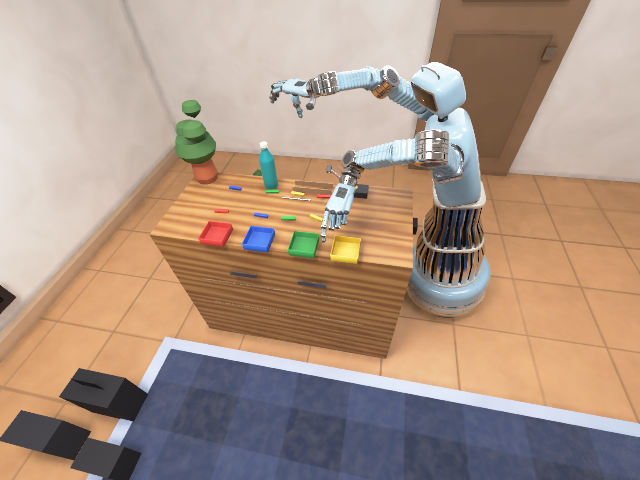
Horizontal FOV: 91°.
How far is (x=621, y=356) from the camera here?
1676 millimetres

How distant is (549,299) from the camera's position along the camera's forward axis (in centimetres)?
192.4

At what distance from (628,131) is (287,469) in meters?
3.230

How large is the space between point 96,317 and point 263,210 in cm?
145.0

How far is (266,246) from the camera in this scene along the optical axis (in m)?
1.168

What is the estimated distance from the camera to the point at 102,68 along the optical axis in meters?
2.285

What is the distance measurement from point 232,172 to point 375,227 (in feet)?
6.877

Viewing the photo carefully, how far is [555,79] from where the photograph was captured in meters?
2.208

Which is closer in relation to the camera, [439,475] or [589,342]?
[439,475]

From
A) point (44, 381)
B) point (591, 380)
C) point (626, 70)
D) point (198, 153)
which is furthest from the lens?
point (626, 70)

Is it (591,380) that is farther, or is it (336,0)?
(336,0)

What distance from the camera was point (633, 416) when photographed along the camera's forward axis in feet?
4.876

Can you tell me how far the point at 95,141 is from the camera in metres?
2.298

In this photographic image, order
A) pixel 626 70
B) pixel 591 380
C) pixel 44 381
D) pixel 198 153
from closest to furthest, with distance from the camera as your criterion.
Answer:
pixel 198 153, pixel 591 380, pixel 44 381, pixel 626 70

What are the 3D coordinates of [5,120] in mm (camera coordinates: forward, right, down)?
(1738, -1747, -664)

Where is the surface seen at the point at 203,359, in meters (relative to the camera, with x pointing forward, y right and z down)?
(1.739, -0.648, 0.664)

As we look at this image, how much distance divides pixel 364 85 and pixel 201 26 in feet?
6.400

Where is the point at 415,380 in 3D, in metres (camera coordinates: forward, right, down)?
(1.636, 0.499, 0.735)

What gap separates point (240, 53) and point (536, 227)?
2.649m

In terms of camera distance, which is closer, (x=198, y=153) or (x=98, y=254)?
(x=198, y=153)

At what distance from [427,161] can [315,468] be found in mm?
1372

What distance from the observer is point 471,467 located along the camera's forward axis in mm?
1366

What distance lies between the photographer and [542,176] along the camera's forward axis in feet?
8.986
